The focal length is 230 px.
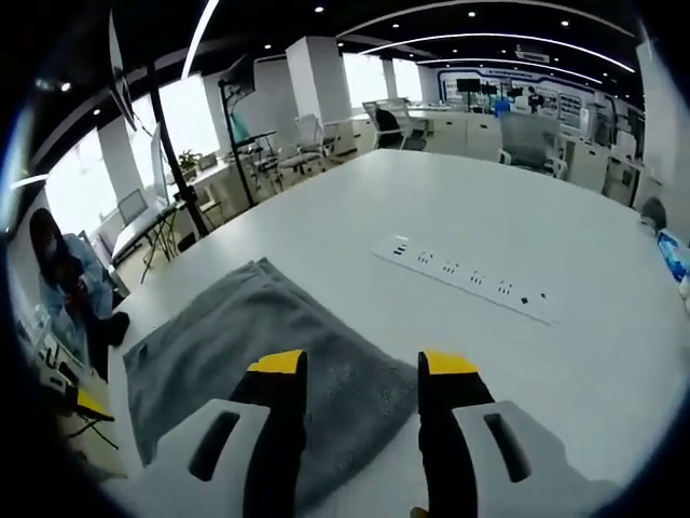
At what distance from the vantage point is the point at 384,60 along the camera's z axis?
4438 mm

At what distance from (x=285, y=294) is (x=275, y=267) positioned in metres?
0.078

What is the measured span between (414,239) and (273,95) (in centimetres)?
487.4

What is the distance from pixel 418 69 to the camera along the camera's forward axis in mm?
4990

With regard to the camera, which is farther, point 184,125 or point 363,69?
point 363,69

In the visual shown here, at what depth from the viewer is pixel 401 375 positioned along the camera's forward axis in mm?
194

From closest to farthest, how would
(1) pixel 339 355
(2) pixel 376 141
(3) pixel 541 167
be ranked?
(1) pixel 339 355
(3) pixel 541 167
(2) pixel 376 141

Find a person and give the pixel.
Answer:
[59,275]

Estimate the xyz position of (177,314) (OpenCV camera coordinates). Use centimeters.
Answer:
(-32.4, 11.3, 30.7)

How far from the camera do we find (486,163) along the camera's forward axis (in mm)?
648

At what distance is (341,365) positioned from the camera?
211mm

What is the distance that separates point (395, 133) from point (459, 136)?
71.3 cm

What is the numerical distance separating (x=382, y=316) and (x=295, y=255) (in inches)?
7.92

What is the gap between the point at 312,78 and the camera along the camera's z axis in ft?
10.240

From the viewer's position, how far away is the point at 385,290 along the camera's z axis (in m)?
0.291

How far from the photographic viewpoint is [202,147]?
3.170m

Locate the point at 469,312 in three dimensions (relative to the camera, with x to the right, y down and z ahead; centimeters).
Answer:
(13.3, 7.1, 23.8)

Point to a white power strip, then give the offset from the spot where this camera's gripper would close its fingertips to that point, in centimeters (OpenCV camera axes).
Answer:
[469, 283], offset (13.7, -1.4, 14.5)

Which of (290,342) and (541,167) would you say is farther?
(541,167)

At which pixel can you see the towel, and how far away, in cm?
(237, 340), 25.4 cm
